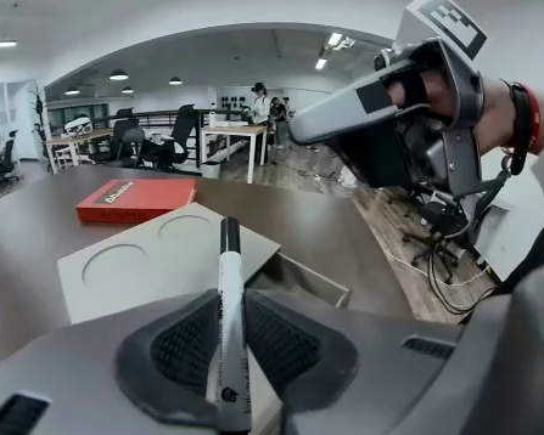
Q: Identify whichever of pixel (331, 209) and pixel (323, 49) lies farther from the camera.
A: pixel (323, 49)
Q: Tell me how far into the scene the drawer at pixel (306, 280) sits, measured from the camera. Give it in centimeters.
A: 23.6
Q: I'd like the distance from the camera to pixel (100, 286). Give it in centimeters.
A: 12.9
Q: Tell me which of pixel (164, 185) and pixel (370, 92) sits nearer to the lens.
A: pixel (370, 92)
